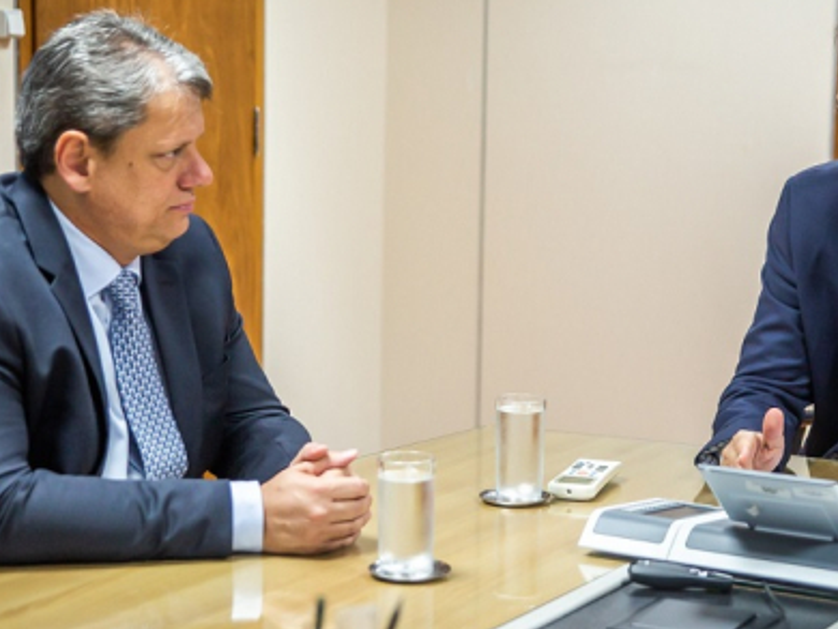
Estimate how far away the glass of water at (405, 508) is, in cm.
183.2
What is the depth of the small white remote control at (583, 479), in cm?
224.0
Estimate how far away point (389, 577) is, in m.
1.83
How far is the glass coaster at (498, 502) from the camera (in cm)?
218.0
